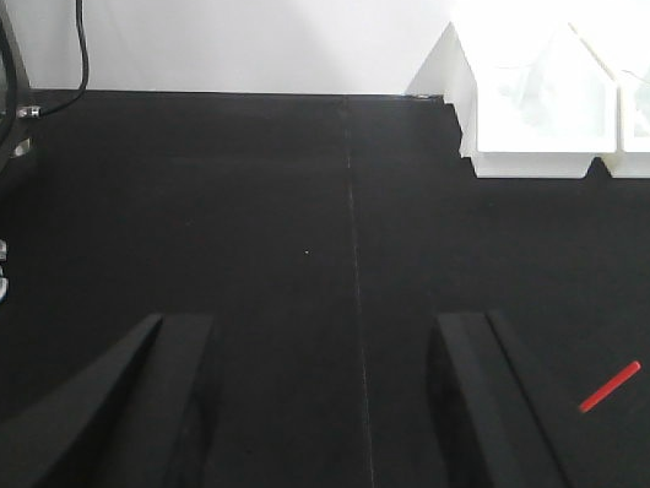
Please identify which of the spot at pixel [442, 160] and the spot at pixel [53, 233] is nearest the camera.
spot at pixel [53, 233]

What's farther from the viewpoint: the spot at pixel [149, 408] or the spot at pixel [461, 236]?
spot at pixel [461, 236]

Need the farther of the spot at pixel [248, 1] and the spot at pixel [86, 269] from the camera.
spot at pixel [248, 1]

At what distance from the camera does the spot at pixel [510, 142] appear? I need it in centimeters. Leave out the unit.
66.2

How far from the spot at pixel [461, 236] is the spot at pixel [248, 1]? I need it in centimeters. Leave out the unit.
41.6

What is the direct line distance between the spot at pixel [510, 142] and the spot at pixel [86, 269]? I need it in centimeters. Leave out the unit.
46.1

